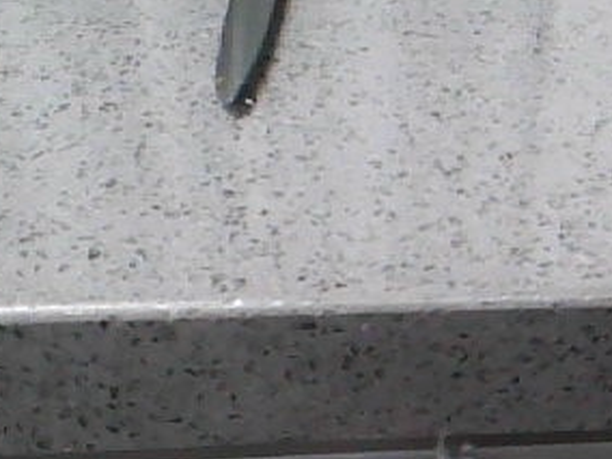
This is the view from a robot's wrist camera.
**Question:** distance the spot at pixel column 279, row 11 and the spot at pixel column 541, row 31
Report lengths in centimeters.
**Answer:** Close to 7.9 centimeters.

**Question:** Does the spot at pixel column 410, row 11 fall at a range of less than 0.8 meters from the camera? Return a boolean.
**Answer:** True

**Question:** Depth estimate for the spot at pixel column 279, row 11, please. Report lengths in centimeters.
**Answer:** I'd estimate 32.3 centimeters.

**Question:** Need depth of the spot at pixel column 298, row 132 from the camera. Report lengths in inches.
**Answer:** That's 10.7 inches.

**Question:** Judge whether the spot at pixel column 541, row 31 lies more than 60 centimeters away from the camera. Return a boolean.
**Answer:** False

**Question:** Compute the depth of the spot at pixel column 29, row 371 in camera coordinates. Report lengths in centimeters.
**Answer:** Its depth is about 22.5 centimeters.

